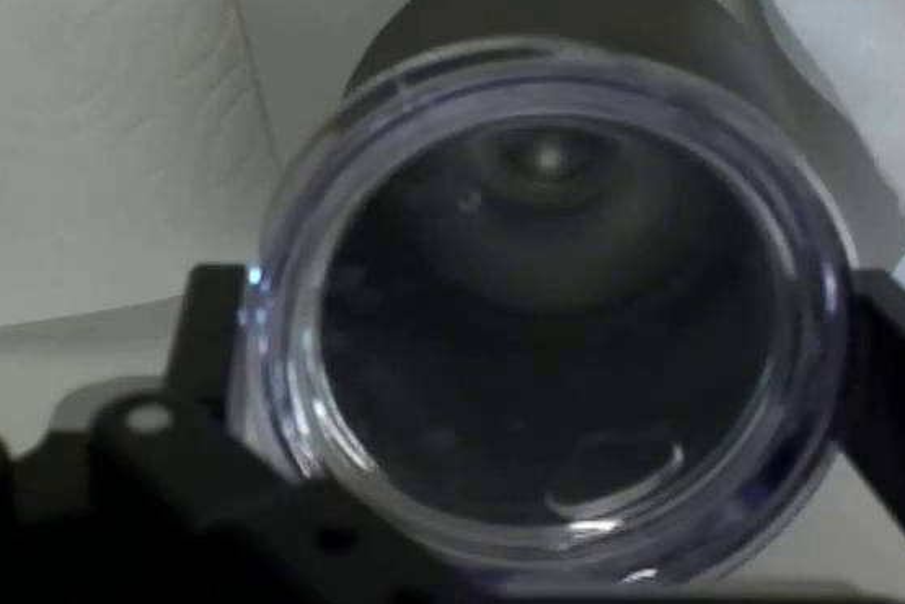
the lid at pixel (548, 340) real width ... 78 mm.
camera-to-lid at pixel (548, 340) distance ... 184 mm.
